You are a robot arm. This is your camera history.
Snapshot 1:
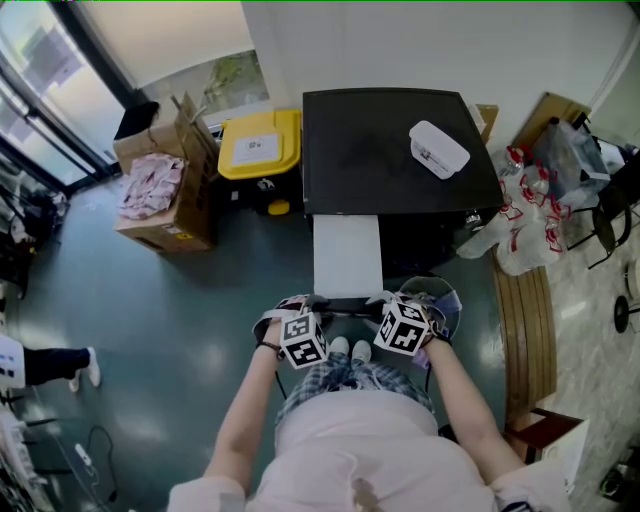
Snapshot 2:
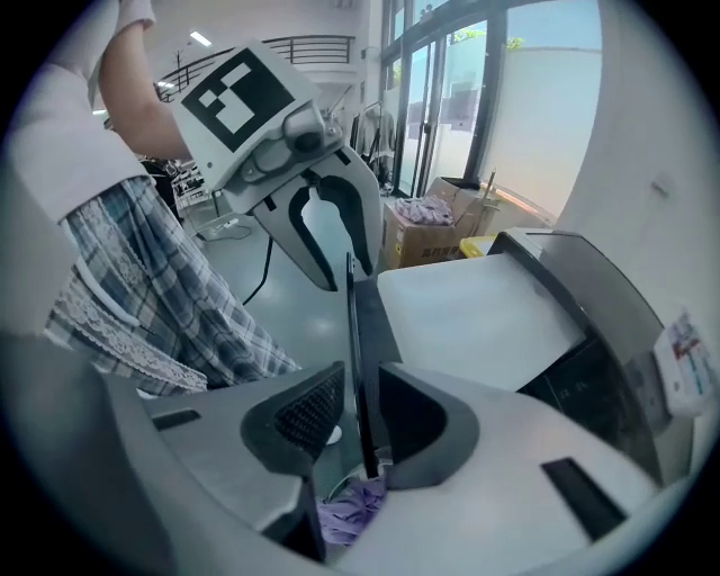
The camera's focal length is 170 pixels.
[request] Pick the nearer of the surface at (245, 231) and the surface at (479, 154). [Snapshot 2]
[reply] surface at (479, 154)
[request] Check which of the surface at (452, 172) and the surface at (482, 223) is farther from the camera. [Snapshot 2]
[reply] surface at (452, 172)
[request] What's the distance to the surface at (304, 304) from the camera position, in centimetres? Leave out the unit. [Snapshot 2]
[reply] 123
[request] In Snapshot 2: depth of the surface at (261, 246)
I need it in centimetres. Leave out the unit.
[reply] 172
